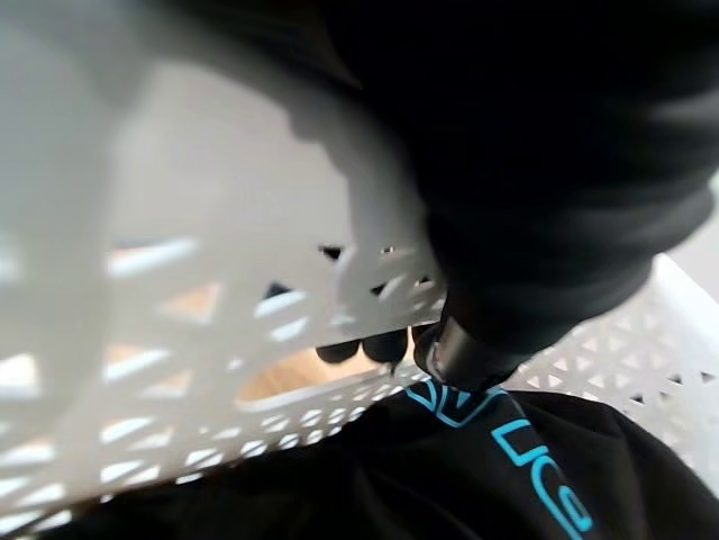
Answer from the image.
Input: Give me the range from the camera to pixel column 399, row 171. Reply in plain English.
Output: Pixel column 399, row 171 is at a depth of 6.6 cm.
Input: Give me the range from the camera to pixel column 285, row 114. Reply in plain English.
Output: Pixel column 285, row 114 is at a depth of 4.9 cm.
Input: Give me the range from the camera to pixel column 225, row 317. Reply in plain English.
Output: Pixel column 225, row 317 is at a depth of 6.9 cm.
